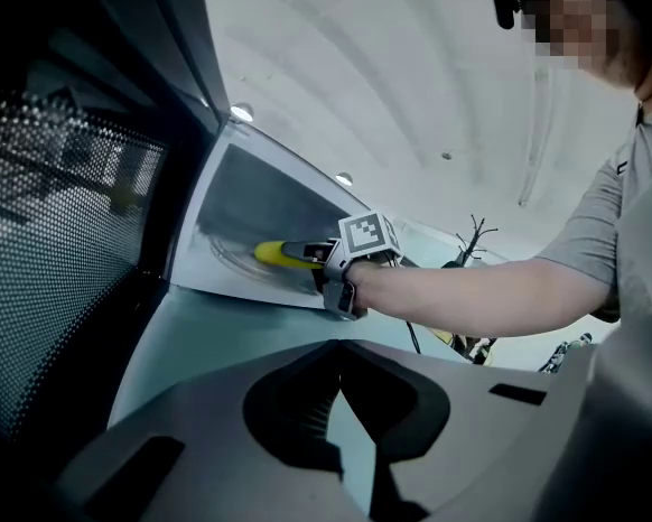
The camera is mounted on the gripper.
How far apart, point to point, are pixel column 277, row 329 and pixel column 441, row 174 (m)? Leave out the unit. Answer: 4.9
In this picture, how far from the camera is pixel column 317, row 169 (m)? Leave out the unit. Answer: 0.2
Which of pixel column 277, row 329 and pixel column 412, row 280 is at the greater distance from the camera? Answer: pixel column 277, row 329
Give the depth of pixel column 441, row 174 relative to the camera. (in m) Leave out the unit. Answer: 3.4
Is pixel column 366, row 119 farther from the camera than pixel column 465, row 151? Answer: yes
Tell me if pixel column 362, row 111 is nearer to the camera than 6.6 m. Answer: yes
